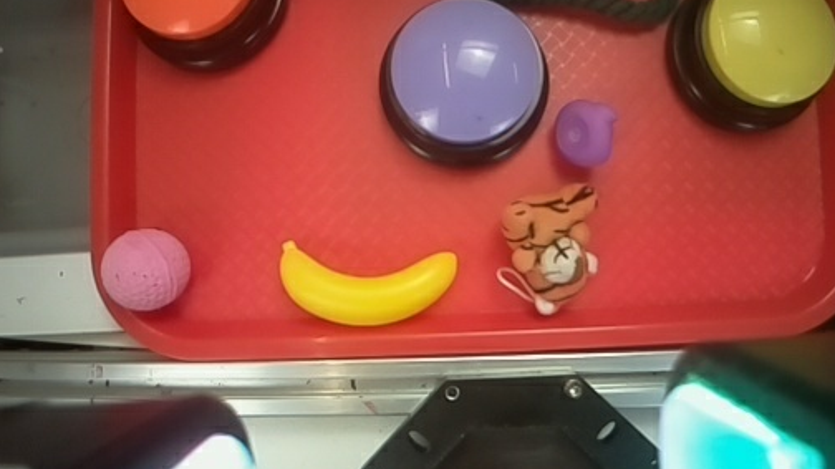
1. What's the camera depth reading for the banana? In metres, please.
0.277 m
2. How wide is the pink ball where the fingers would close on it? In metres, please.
0.043 m
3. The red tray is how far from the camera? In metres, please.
0.299 m
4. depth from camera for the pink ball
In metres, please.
0.266 m
